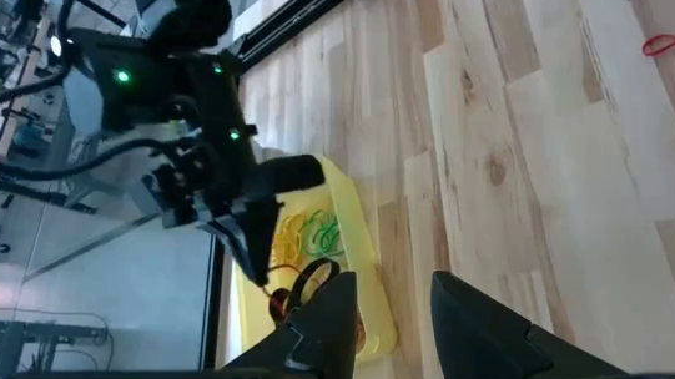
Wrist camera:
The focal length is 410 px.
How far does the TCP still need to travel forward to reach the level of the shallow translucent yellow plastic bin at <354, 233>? roughly 0.344 m
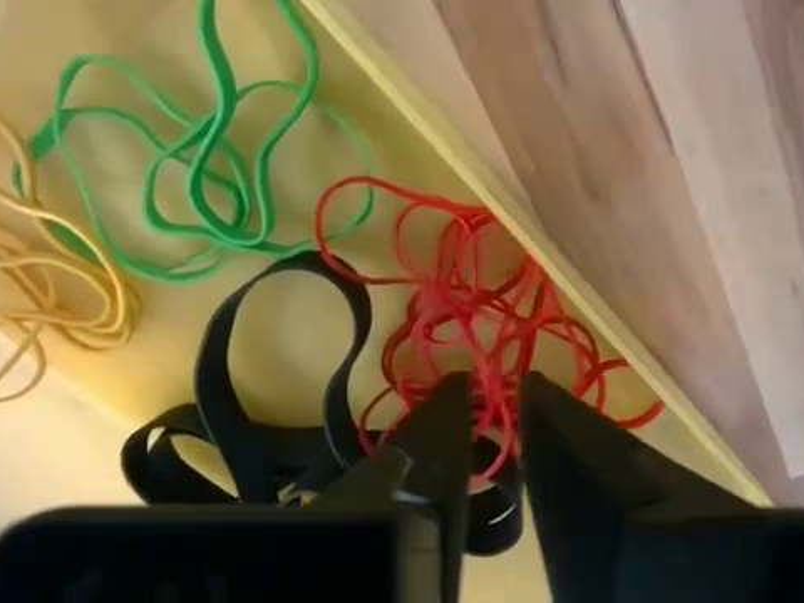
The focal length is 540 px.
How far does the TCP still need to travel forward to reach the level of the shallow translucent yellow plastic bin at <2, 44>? roughly 0.063 m
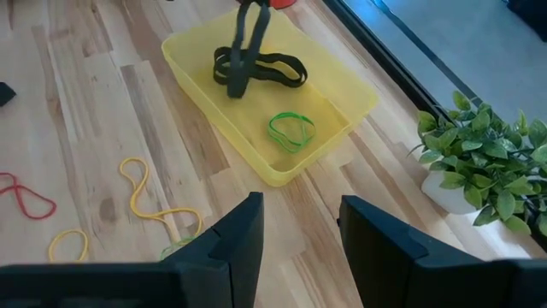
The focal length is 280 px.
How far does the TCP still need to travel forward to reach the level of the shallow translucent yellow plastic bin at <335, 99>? roughly 0.335 m
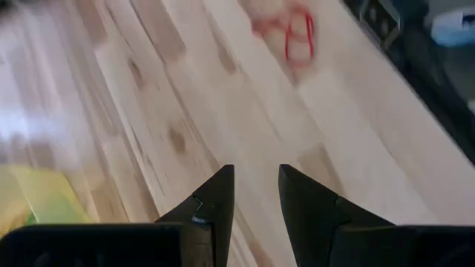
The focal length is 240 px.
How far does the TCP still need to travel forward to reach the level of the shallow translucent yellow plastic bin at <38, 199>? roughly 0.147 m
